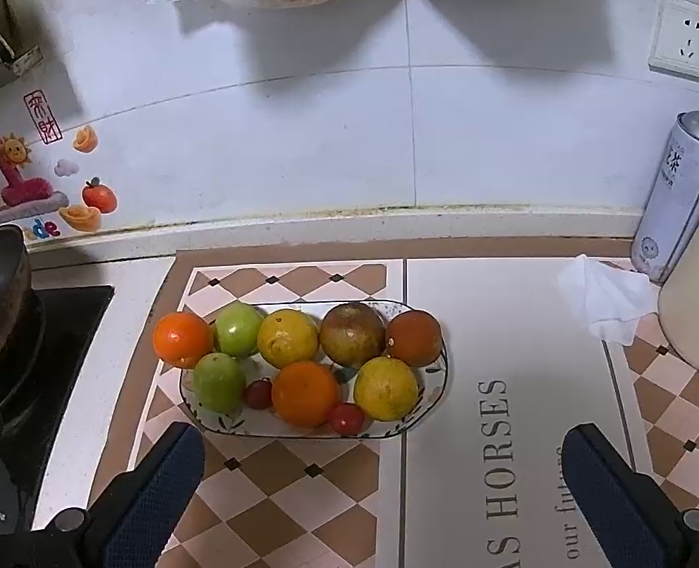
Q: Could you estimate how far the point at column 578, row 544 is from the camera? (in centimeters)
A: 28.6 centimeters
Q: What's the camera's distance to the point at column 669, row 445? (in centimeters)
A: 32.3 centimeters
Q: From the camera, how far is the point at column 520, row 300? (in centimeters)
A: 47.0 centimeters
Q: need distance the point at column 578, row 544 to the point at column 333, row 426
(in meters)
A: 0.243 meters
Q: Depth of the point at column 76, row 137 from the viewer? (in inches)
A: 18.4 inches
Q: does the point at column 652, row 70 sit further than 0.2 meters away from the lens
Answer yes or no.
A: yes
